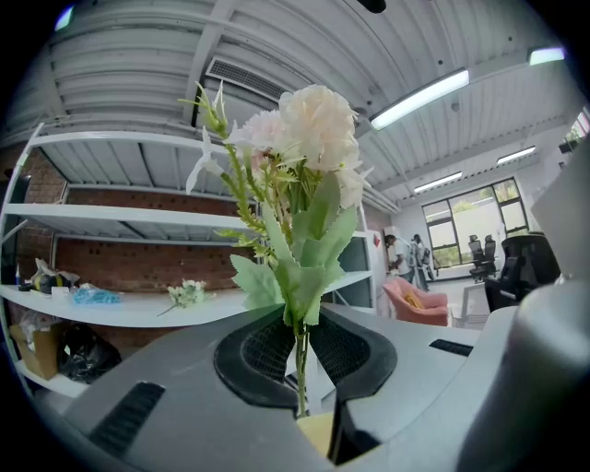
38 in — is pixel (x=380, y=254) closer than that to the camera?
no

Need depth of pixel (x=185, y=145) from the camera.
Looks like 532 mm.

